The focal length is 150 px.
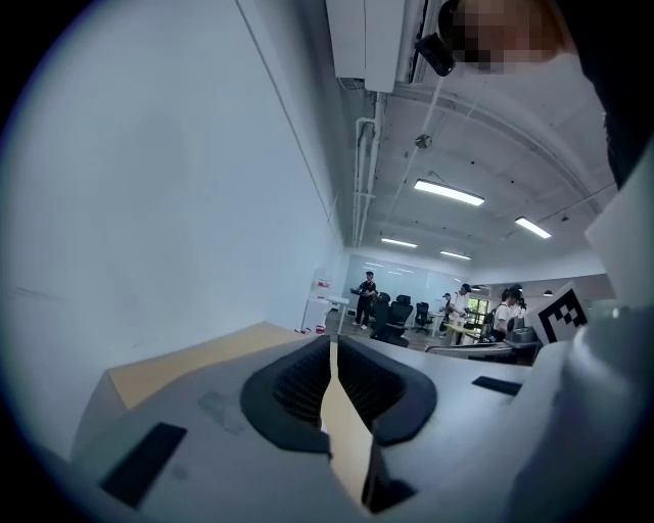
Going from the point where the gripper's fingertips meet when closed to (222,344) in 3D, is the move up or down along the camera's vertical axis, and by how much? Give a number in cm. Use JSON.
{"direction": "down", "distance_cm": 33.3}

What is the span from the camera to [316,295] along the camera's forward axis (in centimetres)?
213.8

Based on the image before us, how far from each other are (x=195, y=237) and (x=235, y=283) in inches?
12.89

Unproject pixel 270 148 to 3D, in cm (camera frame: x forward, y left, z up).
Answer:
(69.4, 31.1, 60.7)

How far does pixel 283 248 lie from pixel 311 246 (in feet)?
2.221

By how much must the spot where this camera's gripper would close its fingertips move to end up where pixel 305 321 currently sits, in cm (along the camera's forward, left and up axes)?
(194.5, 32.8, -78.8)

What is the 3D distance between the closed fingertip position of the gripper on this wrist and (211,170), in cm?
66.0

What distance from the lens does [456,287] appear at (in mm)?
3964

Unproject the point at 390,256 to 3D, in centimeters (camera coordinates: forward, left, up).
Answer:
(431.2, -183.3, 12.2)

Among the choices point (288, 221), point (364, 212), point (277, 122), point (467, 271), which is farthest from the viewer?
point (467, 271)

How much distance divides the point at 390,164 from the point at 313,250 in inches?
87.78

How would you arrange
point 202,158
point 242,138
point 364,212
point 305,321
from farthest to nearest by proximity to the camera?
point 364,212 > point 305,321 > point 242,138 > point 202,158

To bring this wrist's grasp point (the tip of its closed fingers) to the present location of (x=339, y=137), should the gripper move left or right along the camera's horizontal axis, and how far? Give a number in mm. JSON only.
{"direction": "right", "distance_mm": 159}

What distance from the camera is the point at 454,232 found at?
13.355ft

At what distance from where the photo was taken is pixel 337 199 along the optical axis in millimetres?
2684

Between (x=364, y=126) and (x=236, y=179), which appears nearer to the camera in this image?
(x=236, y=179)

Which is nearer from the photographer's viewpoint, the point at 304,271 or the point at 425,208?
the point at 304,271

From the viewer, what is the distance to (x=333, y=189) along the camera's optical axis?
2249mm

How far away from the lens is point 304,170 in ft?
3.772

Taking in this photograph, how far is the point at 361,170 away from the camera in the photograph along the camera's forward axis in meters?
1.815

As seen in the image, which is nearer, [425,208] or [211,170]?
[211,170]

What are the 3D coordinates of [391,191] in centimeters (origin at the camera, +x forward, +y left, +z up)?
(330.1, -150.3, 164.2)

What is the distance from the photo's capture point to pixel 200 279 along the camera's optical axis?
50.2cm

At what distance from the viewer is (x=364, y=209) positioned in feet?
9.533

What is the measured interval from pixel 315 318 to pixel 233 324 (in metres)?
1.432

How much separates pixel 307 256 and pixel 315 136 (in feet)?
3.991

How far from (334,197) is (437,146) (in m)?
1.865
